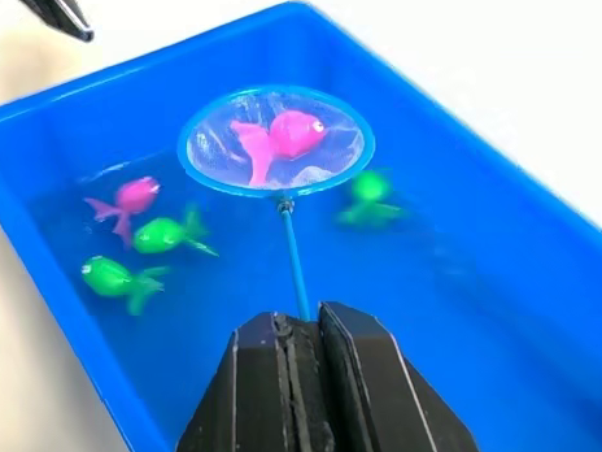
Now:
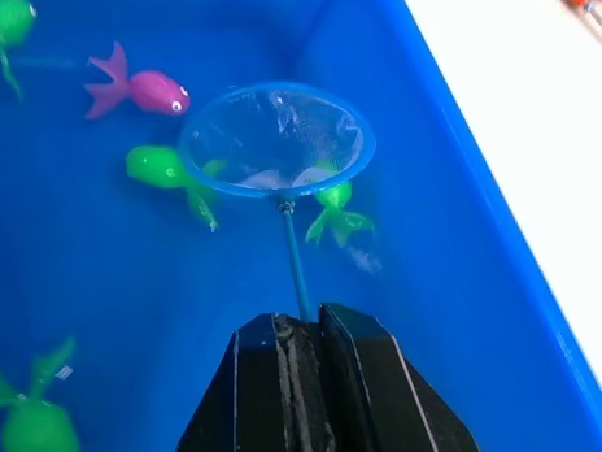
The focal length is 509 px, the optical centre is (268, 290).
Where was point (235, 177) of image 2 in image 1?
moved
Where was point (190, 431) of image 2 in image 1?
on the gripper
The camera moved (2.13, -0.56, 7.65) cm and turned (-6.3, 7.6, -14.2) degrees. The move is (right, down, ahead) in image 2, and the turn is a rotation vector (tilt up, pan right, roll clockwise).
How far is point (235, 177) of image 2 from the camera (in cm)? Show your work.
Same point in image 1: it moved, so can't triangulate
Depth by eye ~ 18.0 cm
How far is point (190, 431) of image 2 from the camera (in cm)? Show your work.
Same point in image 1: it moves with the camera, so can't triangulate
Depth by eye ~ 6.3 cm
